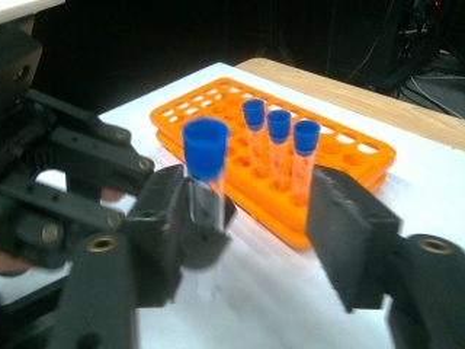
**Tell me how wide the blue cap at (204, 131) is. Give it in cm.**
The blue cap at (204, 131): about 1.4 cm.

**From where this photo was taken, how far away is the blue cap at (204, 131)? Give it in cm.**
Looks like 10.9 cm.

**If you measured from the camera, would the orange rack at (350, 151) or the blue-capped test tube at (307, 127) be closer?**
The blue-capped test tube is the nearer one.

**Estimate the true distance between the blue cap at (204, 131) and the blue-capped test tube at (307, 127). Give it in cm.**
Around 10.7 cm.

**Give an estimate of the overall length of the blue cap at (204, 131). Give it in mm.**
Looks like 21 mm.

